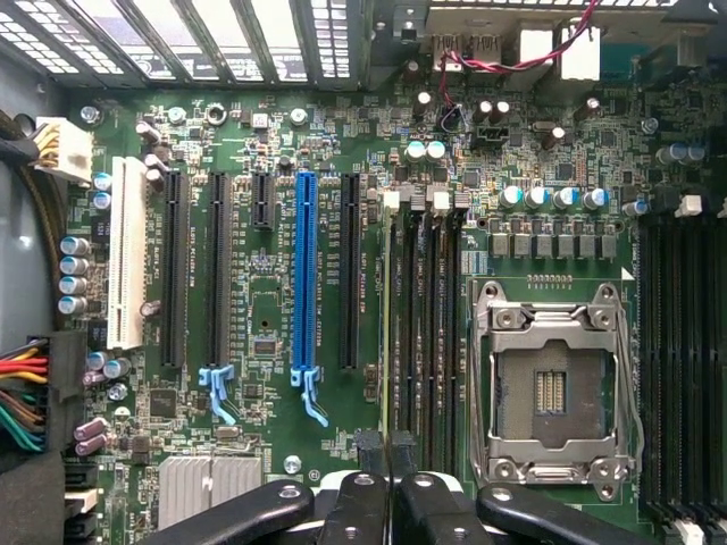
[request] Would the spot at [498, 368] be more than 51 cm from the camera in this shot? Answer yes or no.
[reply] No.
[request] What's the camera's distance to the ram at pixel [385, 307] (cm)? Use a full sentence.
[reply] In camera coordinates, the ram at pixel [385, 307] has a depth of 20.9 cm.
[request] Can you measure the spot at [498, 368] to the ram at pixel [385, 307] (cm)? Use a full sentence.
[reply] The ram at pixel [385, 307] lies at a distance from the spot at [498, 368] of about 6.0 cm.
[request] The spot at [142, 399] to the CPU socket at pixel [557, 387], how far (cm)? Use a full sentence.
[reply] A string stretched from the spot at [142, 399] to the CPU socket at pixel [557, 387] would measure 19.5 cm.
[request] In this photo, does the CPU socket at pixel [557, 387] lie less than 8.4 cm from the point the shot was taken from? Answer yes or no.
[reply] No.
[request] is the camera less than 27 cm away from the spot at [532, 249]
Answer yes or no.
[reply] Yes.
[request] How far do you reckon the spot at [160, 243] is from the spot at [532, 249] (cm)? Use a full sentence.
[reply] The 3D distance between the spot at [160, 243] and the spot at [532, 249] comes to 17.6 cm.
